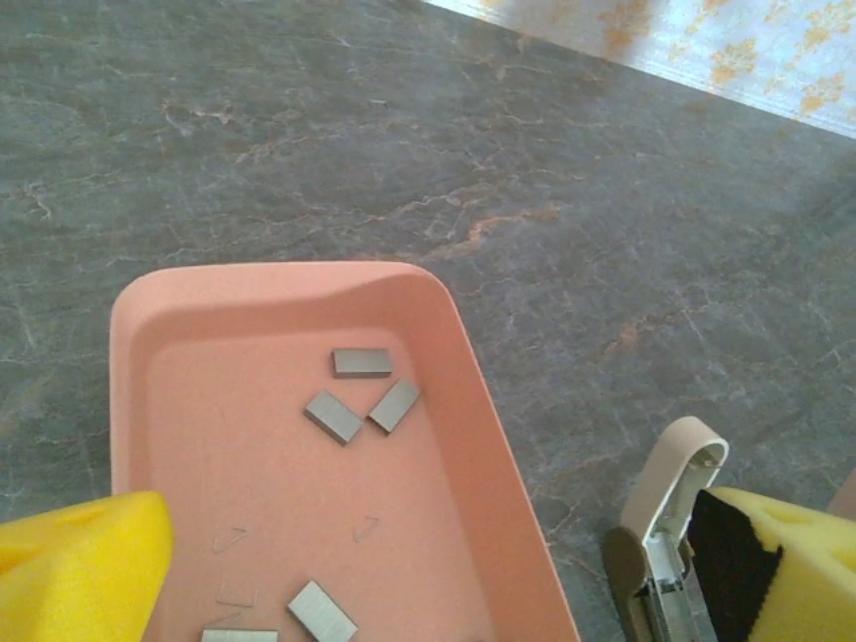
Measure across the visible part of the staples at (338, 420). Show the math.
True size ~ 2.3 cm
Opposite edges: (312, 400), (355, 434)
Size in the image = sqrt((355 - 312)**2 + (434 - 400)**2) = 55 px
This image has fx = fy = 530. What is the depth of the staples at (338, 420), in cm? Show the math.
Distance = focal length * true size / size in the image = 530 * 2.3 / 55 = 22.2 cm
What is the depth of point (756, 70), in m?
0.579
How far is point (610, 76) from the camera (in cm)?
52.1
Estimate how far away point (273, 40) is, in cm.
36.4
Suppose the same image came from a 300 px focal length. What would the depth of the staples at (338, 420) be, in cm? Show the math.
Distance = focal length * true size / size in the image = 300 * 2.3 / 55 = 12.5 cm
